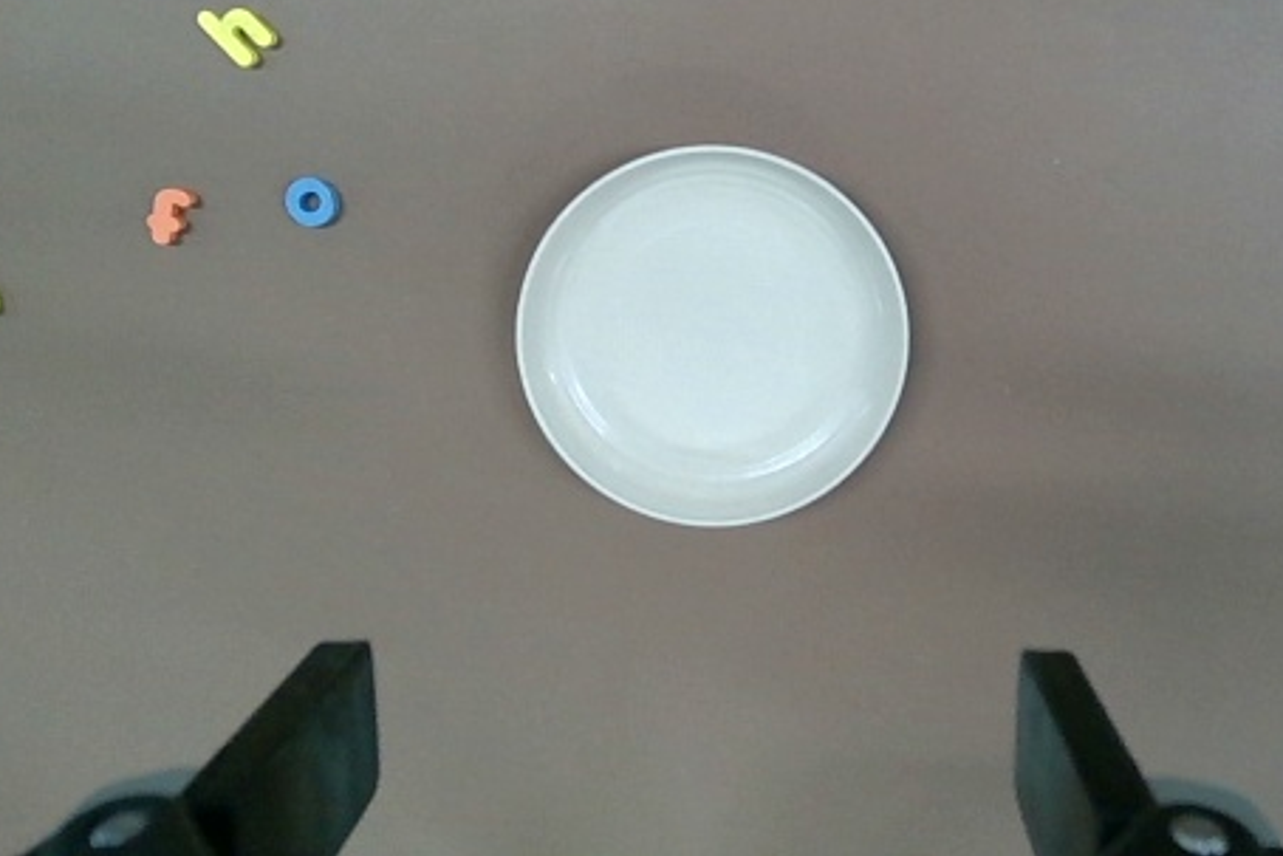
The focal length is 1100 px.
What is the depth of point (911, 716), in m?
0.619
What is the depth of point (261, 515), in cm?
60.1
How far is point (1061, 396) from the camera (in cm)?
58.4
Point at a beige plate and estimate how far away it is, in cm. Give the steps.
Pixel: (716, 331)
Endpoints: (515, 337), (911, 337)
Span in the image = 911 - 515 = 396 px
Actual span ≈ 20.1 cm
Depth = focal length * actual span / span in the image = 1100 * 20.1 / 396 = 55.8 cm
